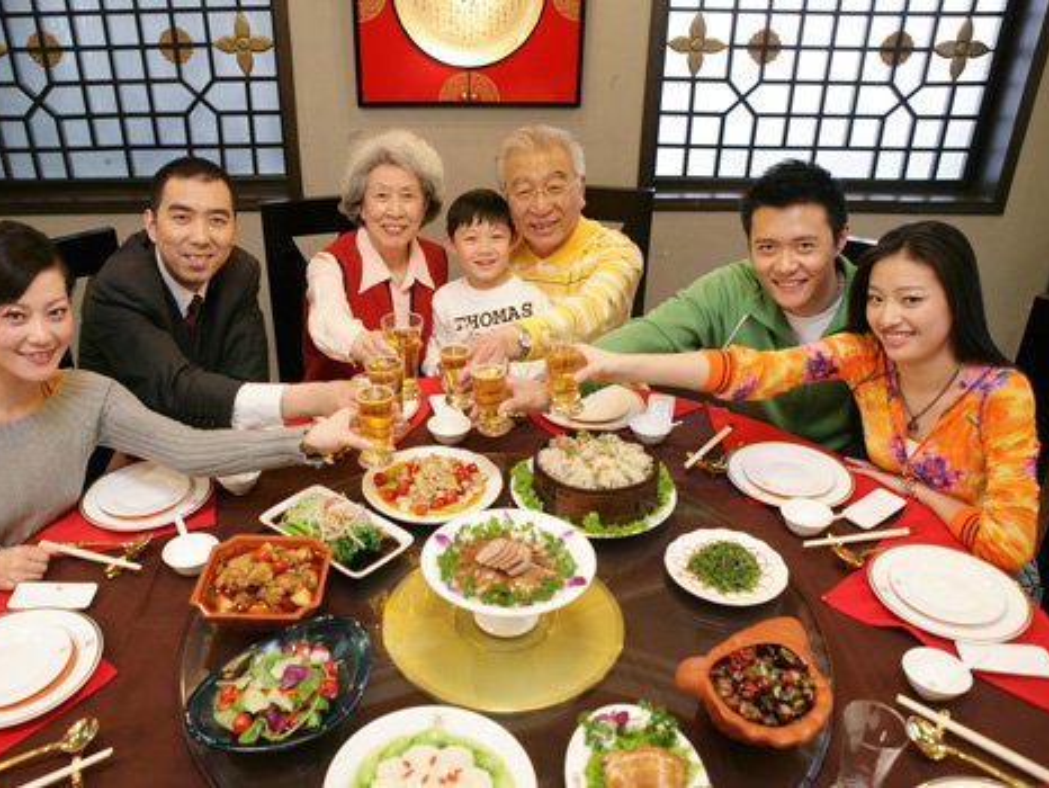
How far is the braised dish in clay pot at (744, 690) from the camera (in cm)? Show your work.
Opposite edges: (677, 687), (802, 624)
Real size ≈ 22.0 cm
Size in the image = sqrt((802 - 677)^2 + (687 - 624)^2) = 140 px
Focal length ≈ 750 px
Depth = focal length * real size / size in the image = 750 * 22.0 / 140 = 117.9 cm
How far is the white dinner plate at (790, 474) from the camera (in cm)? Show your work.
Opposite edges: (726, 475), (852, 476)
Real size ≈ 31.8 cm
Size in the image = sqrt((852 - 726)^2 + (476 - 475)^2) = 126 px
Depth = focal length * real size / size in the image = 750 * 31.8 / 126 = 189.3 cm
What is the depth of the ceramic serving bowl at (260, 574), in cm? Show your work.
Opposite edges: (198, 577), (326, 584)
Real size ≈ 24.6 cm
Size in the image = sqrt((326 - 198)^2 + (584 - 577)^2) = 128 px
Depth = focal length * real size / size in the image = 750 * 24.6 / 128 = 144.1 cm
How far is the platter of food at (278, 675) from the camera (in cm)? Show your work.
Opposite edges: (189, 734), (371, 642)
Real size ≈ 33.0 cm
Size in the image = sqrt((371 - 189)^2 + (734 - 642)^2) = 204 px
Depth = focal length * real size / size in the image = 750 * 33.0 / 204 = 121.3 cm
